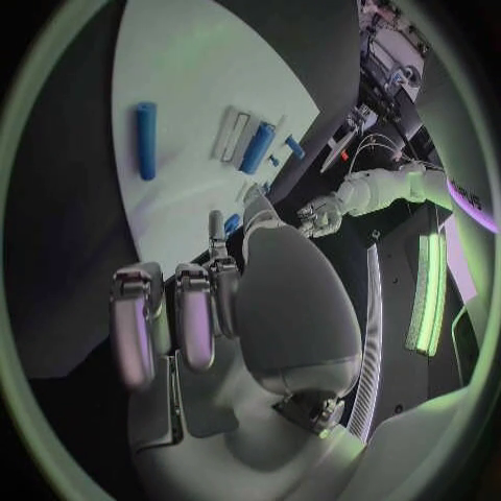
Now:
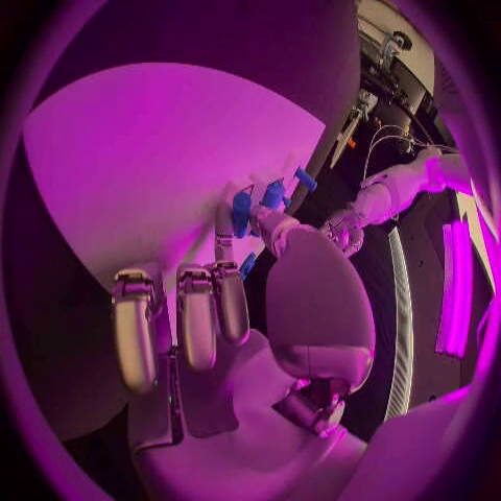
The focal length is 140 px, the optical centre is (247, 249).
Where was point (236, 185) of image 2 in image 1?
[238, 108]
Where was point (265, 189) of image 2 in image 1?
[258, 125]
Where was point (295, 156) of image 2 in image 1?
[288, 122]
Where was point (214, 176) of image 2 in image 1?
[224, 92]
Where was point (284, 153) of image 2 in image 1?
[279, 113]
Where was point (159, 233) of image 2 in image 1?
[173, 110]
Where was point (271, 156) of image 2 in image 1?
[269, 106]
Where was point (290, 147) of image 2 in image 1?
[285, 110]
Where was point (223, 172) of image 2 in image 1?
[231, 93]
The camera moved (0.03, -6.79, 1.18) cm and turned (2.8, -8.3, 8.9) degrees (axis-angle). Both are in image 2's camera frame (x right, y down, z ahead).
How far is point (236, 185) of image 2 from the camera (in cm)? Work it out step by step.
In image 1: (238, 108)
Lens distortion: too large to triangulate
Depth ≈ 11.5 cm
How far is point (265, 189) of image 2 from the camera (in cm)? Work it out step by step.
In image 1: (258, 125)
Lens distortion: too large to triangulate
Depth ≈ 13.6 cm
